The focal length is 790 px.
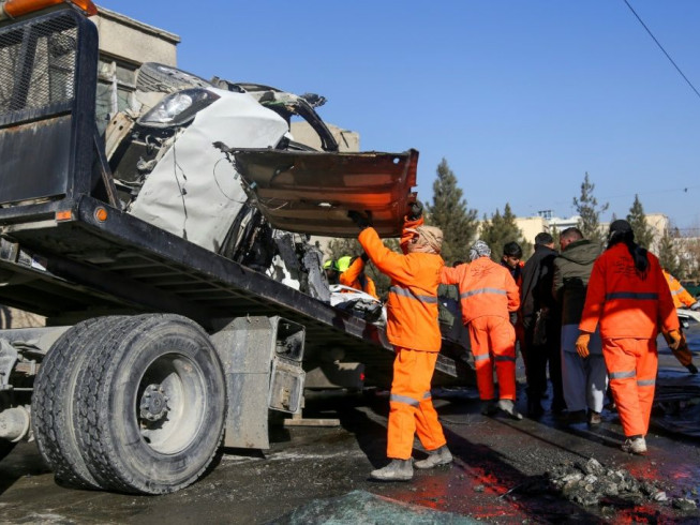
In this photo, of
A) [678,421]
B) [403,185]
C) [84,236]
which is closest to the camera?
[84,236]

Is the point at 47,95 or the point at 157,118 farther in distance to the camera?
the point at 157,118

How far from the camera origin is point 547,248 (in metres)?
8.13

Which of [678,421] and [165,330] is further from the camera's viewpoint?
[678,421]

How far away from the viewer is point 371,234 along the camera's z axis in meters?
5.19

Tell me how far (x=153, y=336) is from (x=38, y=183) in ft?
3.51

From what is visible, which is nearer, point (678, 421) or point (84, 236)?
point (84, 236)

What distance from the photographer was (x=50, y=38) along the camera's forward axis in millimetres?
4323

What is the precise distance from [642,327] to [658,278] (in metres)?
0.43

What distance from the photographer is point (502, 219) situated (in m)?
27.3

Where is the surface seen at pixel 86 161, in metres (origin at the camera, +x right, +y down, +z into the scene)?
(-1.34, -0.52, 4.05)

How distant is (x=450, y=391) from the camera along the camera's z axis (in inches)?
382

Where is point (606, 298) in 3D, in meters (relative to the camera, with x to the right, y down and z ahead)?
(1.97, 0.28, 6.03)

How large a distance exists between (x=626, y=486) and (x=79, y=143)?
3.48 meters

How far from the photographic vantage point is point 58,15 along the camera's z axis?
14.0 ft

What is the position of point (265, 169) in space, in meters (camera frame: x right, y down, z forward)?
(-0.55, -0.60, 5.12)

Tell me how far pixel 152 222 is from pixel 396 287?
1.67m

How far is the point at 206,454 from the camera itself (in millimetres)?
4873

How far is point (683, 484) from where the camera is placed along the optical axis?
15.3ft

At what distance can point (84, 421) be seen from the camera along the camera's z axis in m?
4.20

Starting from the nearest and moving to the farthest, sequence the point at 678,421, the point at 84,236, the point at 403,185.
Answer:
the point at 84,236 → the point at 403,185 → the point at 678,421

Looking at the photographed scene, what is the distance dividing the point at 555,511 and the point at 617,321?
221 cm

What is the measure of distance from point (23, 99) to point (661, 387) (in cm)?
717
